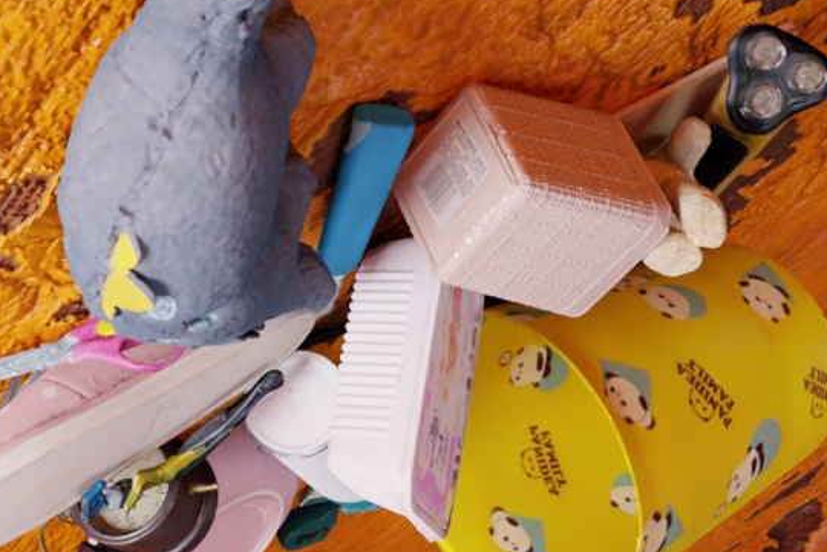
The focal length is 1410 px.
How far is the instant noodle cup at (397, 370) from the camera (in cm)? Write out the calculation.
Opposite edges: (420, 245), (376, 504)
Real size parallel to the image plane ≈ 15.6 cm
Apparent size = √((420 - 376)² + (504 - 245)²) = 263 px
Distance = focal length × real size / apparent size = 1410 × 15.6 / 263 = 83.6 cm
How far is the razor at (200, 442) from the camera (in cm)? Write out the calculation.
Opposite edges: (79, 514), (284, 381)
Real size parallel to the image plane ≈ 13.8 cm
Apparent size = √((284 - 79)² + (514 - 381)²) = 244 px
Distance = focal length × real size / apparent size = 1410 × 13.8 / 244 = 79.7 cm
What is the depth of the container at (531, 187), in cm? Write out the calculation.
Opposite edges: (400, 169), (666, 234)
Real size parallel to the image plane ≈ 14.6 cm
Apparent size = √((666 - 400)² + (234 - 169)²) = 274 px
Distance = focal length × real size / apparent size = 1410 × 14.6 / 274 = 75.1 cm
